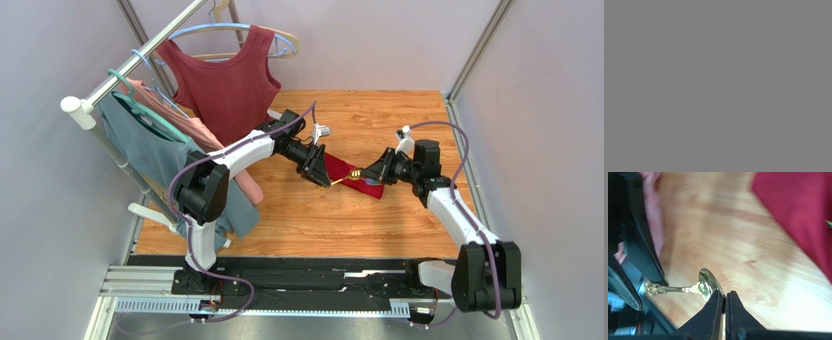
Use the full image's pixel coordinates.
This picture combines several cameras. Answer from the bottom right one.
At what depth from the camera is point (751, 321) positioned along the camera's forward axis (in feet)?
0.296

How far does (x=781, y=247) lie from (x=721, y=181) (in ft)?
0.561

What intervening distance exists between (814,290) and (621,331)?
1.708ft

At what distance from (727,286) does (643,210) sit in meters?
0.186

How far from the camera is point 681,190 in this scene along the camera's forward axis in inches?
18.99

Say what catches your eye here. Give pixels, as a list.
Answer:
- slim gold metal spoon [699, 286]

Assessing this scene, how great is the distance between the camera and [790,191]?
25.1cm

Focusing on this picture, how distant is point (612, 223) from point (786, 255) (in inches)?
8.00

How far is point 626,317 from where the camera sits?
587mm

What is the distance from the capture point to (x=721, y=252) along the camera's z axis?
0.375 metres

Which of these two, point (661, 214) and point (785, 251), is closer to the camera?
point (785, 251)

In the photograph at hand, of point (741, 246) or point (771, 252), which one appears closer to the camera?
point (771, 252)

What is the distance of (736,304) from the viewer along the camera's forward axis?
11.4 centimetres

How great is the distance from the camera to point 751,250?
0.324 metres

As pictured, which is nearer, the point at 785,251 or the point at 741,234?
the point at 785,251

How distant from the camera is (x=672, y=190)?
20.13 inches

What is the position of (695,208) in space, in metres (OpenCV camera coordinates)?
(-0.047, -0.092, 0.437)

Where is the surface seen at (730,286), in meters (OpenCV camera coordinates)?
(0.017, 0.049, 0.354)
